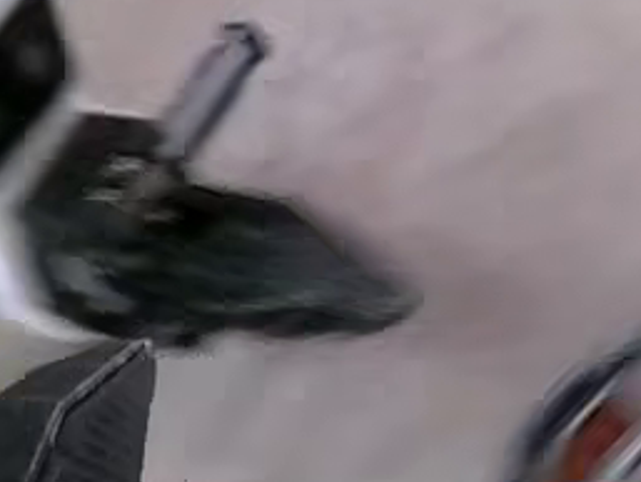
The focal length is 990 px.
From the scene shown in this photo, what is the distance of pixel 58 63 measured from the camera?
225mm

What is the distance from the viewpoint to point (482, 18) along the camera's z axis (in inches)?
15.17

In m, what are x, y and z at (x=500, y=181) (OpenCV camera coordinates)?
(0.057, -0.019, 0.313)

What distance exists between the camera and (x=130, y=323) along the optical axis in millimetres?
241

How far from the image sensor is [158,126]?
0.25 m

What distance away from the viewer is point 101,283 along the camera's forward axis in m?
0.23

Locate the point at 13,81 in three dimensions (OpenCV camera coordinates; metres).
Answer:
(-0.065, -0.034, 0.211)

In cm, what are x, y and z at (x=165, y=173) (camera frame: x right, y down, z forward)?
(-3.7, -1.6, 23.8)

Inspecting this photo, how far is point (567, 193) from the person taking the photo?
0.958 feet

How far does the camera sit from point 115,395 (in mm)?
88

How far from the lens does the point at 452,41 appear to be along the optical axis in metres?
0.39

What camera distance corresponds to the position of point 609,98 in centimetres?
31.2
